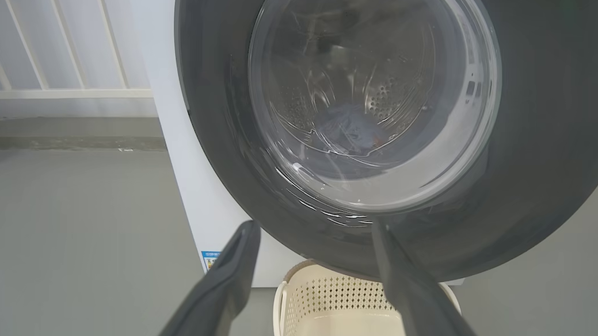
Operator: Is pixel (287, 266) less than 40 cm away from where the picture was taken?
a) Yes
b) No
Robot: b)
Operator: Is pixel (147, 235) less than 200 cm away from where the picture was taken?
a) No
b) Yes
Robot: b)
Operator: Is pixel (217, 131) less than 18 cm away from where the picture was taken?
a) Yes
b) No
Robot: b)
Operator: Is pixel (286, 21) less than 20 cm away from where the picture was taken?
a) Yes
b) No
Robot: b)
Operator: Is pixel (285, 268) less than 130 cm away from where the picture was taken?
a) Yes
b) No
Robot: a)
